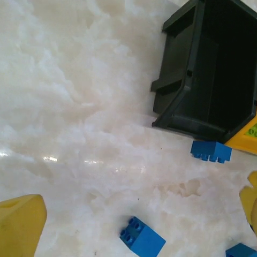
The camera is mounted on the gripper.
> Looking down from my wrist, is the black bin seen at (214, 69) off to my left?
no
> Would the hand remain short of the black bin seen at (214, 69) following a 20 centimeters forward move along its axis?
yes
